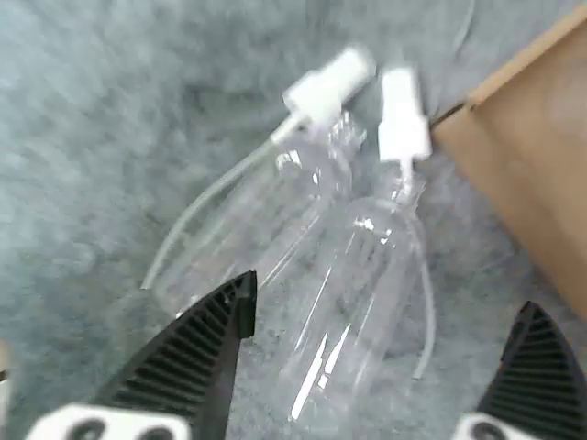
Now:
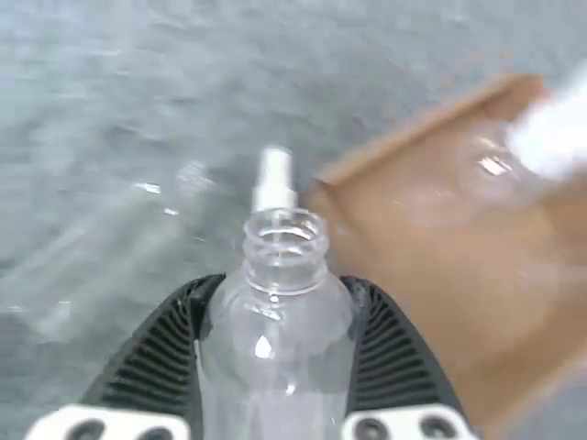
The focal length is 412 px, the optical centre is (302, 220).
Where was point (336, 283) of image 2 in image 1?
moved
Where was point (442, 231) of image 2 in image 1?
out of view
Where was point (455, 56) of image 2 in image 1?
out of view
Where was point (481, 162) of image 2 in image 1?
out of view
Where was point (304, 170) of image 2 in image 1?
[429, 85]
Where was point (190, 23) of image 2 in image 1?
out of view
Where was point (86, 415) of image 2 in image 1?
on the gripper
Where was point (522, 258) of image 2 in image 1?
out of view
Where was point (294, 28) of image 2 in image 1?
out of view
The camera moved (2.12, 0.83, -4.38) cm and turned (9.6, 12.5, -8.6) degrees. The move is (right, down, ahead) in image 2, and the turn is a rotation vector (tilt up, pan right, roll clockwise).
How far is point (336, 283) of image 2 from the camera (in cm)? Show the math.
In image 1: it moved, so can't triangulate
Depth ≈ 12.0 cm
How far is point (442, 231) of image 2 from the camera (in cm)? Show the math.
In image 1: out of view, so can't triangulate
Depth ≈ 27.8 cm
